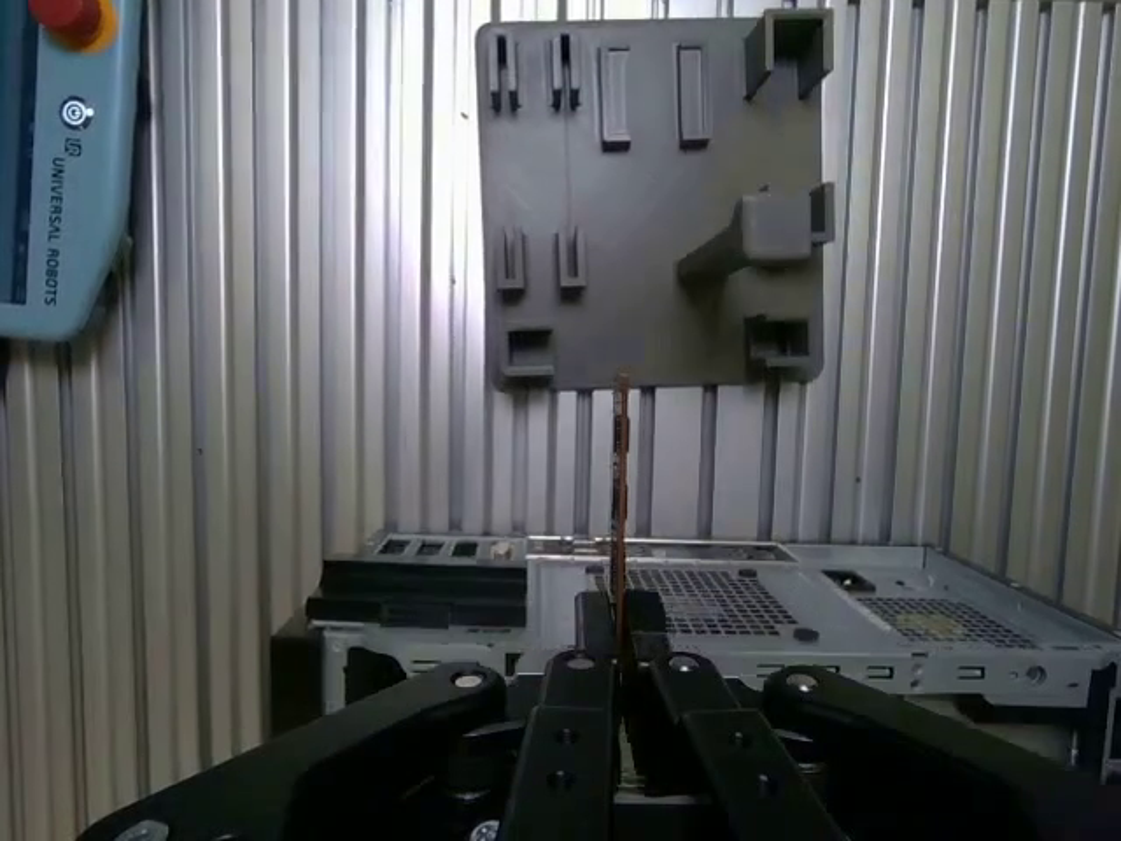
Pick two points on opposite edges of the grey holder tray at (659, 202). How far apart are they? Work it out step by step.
Real size: about 19.8 cm
Edge pixels: (483, 206), (831, 194)
Size in the image = sqrt((831 - 483)^2 + (206 - 194)^2) = 348 px
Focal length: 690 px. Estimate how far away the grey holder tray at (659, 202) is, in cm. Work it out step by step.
Depth = focal length * real size / size in the image = 690 * 19.8 / 348 = 39.3 cm
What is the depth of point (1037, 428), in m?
0.44
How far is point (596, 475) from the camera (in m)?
0.44
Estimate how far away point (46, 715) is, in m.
0.44
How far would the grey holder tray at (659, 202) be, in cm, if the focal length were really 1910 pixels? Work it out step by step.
Depth = focal length * real size / size in the image = 1910 * 19.8 / 348 = 108.7 cm
